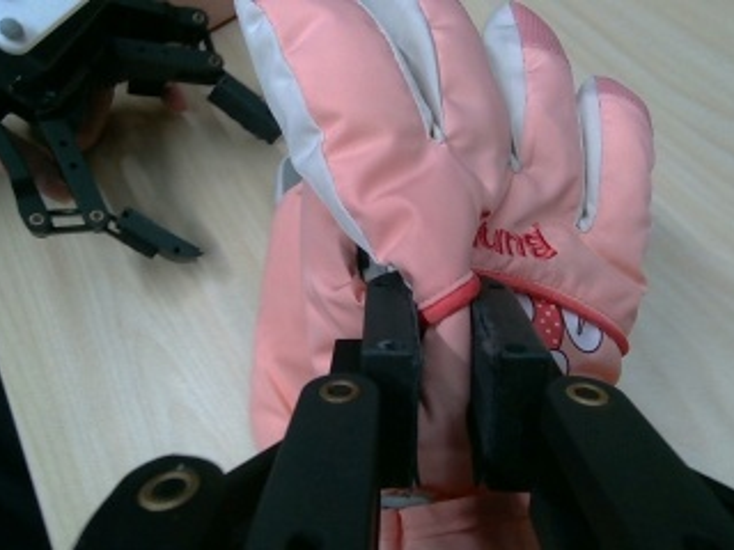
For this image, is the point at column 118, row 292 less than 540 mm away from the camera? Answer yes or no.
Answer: yes
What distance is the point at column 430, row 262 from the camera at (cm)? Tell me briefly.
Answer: The point at column 430, row 262 has a depth from the camera of 9.5 cm.
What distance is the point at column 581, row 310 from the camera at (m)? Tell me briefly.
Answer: The point at column 581, row 310 appears at a camera distance of 0.111 m.
